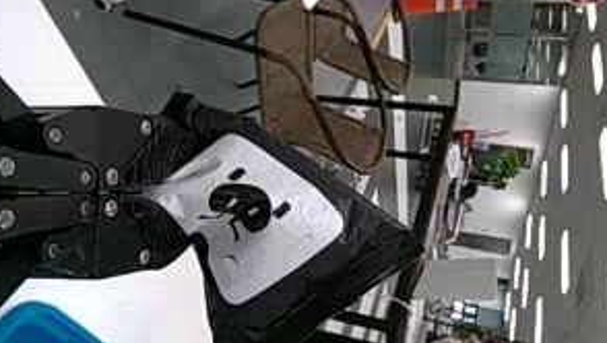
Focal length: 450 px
### ok so the spot at pixel x=139, y=306 and the spot at pixel x=527, y=131, which one is further away from the camera in this shot
The spot at pixel x=527, y=131.

### The spot at pixel x=504, y=248 and the spot at pixel x=131, y=81: which is further from the camera?
The spot at pixel x=504, y=248.

### how far away is the spot at pixel x=205, y=1 from the camera in this shot
1.80 m.

### What distance is the spot at pixel x=376, y=137 from the camera at?
1.70 m.

### Distance of the spot at pixel x=172, y=1 from the lens?
1.64 m.

